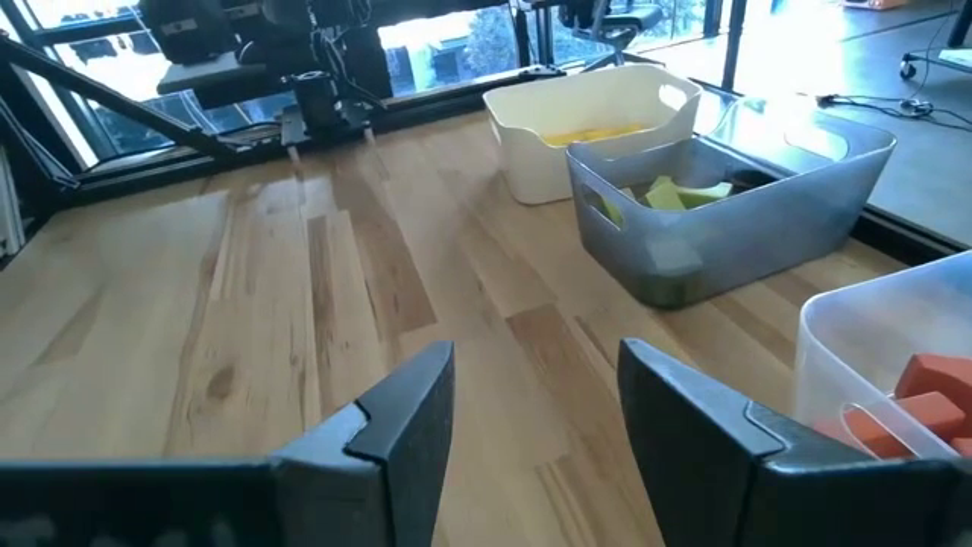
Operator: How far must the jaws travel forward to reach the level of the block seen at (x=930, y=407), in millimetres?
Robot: 87 millimetres
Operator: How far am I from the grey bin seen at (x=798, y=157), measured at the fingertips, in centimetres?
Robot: 39.7 centimetres
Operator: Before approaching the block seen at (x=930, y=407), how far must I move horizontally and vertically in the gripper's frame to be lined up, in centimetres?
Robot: 18.1 centimetres right and 7.5 centimetres down
